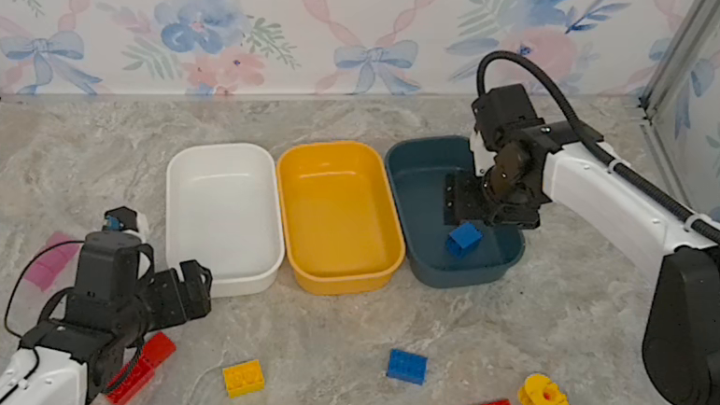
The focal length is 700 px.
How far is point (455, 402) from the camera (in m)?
0.898
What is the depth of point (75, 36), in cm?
116.8
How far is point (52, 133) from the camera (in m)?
1.184
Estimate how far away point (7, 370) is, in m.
0.574
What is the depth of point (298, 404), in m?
0.891
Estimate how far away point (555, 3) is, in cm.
111.7
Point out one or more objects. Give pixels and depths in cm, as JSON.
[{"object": "yellow plastic container", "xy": [339, 209], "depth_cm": 107.0}, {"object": "yellow duck lego", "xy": [540, 396], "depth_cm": 87.2}]
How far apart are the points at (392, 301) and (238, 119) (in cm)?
42.0
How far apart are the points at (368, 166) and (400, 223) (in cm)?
12.5
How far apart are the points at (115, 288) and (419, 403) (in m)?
0.438
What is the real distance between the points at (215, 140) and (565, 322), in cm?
60.8
